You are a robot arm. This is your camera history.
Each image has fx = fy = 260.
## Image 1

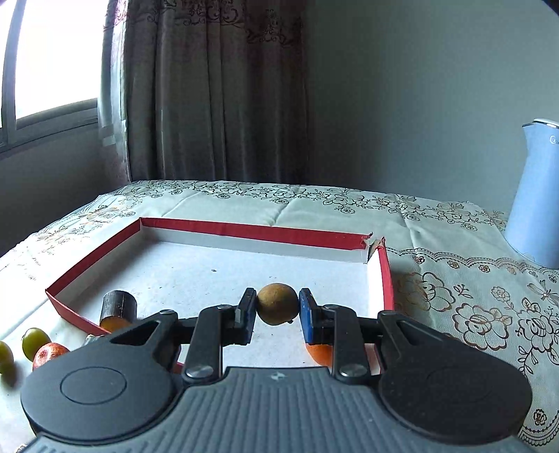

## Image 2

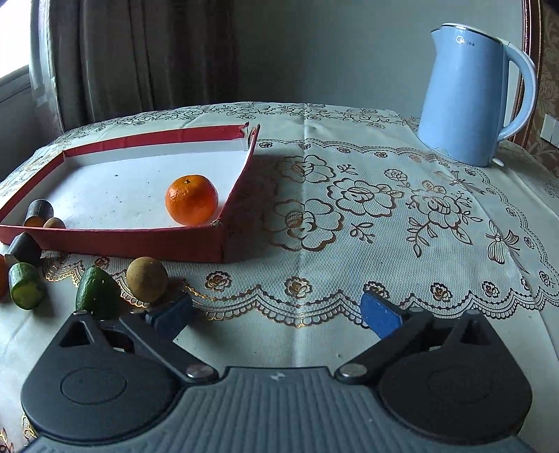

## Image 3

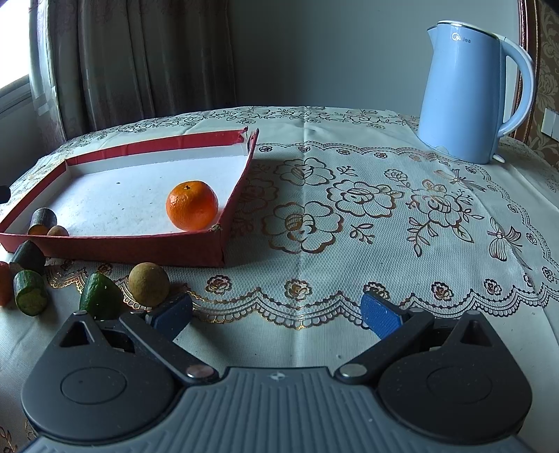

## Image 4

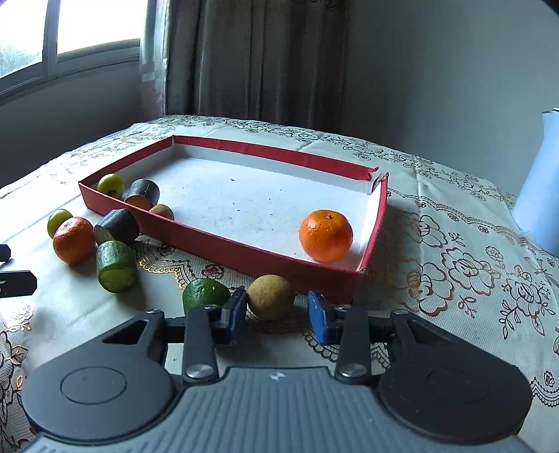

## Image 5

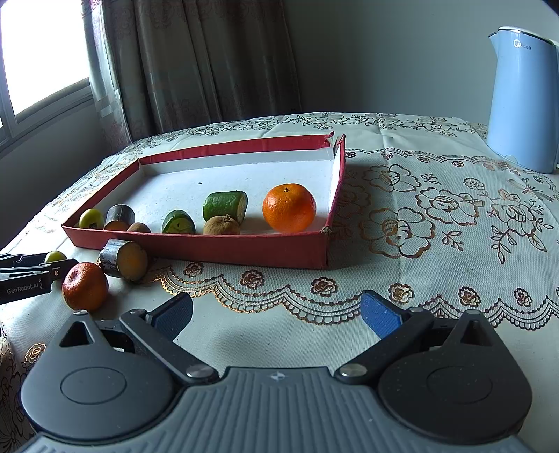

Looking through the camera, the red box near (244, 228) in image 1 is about 12.4 inches away.
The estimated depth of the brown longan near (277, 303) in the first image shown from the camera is 4.8 inches.
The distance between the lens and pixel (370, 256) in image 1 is 11.3 inches.
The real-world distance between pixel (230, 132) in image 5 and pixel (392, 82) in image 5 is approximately 30.8 inches.
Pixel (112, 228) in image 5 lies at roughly 8.9 inches from the camera.
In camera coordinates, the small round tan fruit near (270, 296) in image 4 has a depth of 5.3 inches.
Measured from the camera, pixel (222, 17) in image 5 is 29.0 inches away.
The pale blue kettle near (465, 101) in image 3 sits 11.3 inches from the camera.
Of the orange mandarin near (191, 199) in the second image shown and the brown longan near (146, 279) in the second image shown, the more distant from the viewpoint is the orange mandarin.
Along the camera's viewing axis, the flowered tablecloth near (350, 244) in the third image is 7.8 inches out.
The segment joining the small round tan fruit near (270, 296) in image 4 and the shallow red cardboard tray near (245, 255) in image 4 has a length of 2.1 inches.
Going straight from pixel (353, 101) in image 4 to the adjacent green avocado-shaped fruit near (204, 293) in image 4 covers 49.6 inches.
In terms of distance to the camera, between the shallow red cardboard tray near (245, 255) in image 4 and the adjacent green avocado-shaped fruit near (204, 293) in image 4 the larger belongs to the shallow red cardboard tray.
